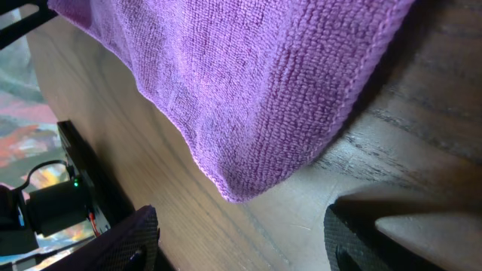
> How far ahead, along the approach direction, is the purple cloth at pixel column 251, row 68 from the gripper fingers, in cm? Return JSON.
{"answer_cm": 3.1}
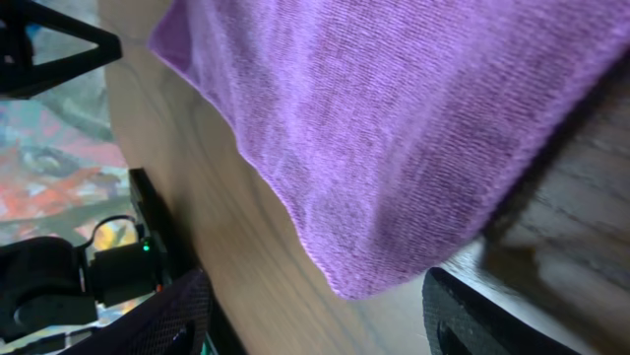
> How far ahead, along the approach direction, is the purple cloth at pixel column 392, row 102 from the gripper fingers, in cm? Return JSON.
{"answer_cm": 3.9}
